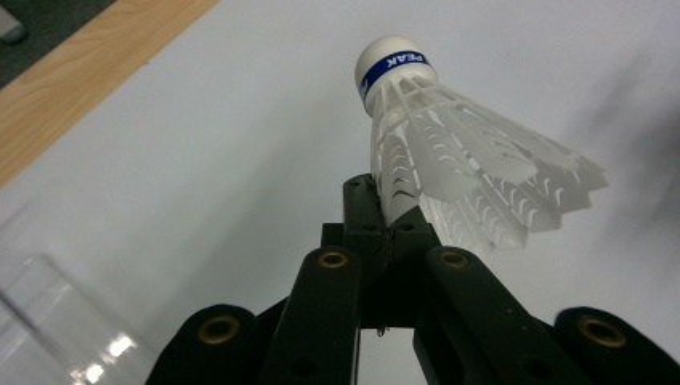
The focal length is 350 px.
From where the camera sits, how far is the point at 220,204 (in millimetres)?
268

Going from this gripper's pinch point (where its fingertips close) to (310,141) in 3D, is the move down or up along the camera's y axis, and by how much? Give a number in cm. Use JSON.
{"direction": "up", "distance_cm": 4.9}

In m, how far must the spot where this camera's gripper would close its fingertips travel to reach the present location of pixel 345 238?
0.030

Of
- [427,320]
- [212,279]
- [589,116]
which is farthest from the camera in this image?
[589,116]

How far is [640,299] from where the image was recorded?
260mm

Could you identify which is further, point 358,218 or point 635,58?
point 635,58

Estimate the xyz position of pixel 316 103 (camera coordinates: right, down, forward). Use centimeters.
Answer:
(-2.0, -7.7, 29.8)

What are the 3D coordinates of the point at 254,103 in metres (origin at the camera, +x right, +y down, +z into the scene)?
(-0.073, -0.076, 0.296)

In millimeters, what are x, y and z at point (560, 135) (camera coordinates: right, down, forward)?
(190, -50, 299)

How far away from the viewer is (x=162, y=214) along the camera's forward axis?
264 mm

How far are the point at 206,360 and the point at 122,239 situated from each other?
0.250 meters

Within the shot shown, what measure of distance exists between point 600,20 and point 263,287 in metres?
0.398

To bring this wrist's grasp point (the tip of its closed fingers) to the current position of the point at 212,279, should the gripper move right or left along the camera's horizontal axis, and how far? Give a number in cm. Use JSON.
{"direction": "left", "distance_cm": 10.2}

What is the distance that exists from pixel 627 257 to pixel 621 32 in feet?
0.718

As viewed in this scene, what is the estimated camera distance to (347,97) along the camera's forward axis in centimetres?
30.1

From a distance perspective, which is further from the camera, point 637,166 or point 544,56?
point 544,56

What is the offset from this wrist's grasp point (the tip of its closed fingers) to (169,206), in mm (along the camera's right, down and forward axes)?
(-141, 3, 153)

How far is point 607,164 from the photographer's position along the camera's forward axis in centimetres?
29.2

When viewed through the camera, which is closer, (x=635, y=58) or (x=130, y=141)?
(x=130, y=141)

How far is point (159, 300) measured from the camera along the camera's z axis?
0.246 meters

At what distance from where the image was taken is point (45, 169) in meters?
0.271

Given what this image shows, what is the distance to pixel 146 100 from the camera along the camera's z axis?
292mm

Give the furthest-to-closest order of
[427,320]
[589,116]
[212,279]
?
[589,116], [212,279], [427,320]

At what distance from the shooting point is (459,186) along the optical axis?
0.298 feet

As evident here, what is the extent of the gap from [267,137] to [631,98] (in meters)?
0.326

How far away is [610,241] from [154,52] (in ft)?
1.357

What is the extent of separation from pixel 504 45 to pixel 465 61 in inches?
1.71
